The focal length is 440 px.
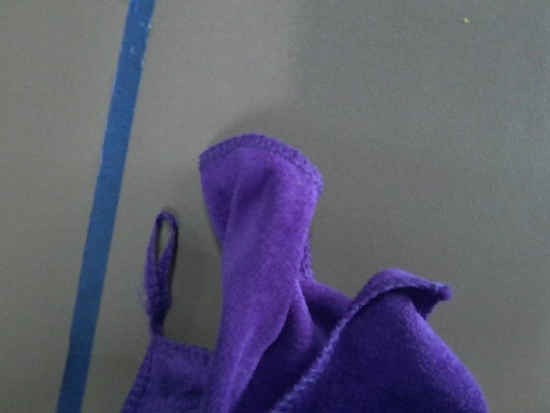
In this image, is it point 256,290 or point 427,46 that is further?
point 427,46

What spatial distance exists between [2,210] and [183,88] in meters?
0.09

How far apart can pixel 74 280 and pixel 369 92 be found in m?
0.14

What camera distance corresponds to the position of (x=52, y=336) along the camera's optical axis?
0.18 metres

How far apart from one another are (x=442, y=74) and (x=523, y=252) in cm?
7.7

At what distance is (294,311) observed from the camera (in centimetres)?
15.7

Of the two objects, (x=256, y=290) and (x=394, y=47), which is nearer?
(x=256, y=290)

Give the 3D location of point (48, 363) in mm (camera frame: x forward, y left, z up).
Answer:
(180, 92, -64)

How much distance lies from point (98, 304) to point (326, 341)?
0.301ft

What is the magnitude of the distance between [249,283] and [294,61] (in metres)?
0.09

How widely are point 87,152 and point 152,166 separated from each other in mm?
26

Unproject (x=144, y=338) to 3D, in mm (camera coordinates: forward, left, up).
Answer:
(178, 53, -53)

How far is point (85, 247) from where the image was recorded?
0.18 m

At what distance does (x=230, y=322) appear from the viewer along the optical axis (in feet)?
0.48

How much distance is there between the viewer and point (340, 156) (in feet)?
0.57

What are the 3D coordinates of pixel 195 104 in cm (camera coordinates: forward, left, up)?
(17.4, 3.1, 4.0)

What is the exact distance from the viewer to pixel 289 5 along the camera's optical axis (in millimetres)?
171

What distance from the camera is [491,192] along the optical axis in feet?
0.57

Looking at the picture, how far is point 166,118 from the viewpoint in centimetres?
17.5

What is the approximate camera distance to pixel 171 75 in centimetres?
17.4

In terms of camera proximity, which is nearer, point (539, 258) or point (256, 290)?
point (256, 290)
